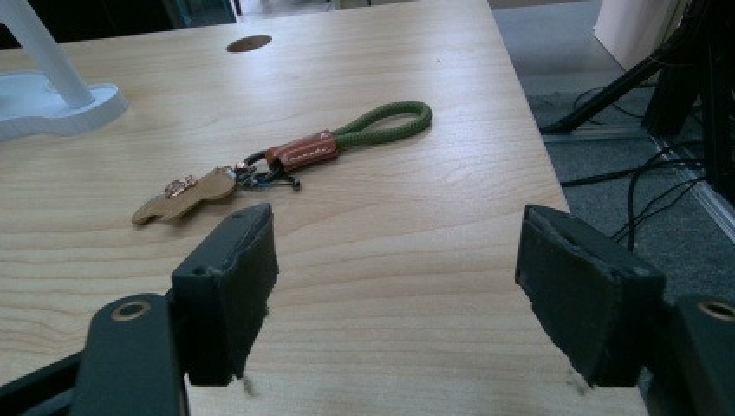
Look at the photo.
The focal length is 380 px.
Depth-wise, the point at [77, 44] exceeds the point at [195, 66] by 13.1 cm.
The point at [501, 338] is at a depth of 12.8 cm.
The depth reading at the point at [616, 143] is 121.8 cm.
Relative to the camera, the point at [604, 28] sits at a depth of 170.1 cm.
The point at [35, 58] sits 27.6 cm from the camera.
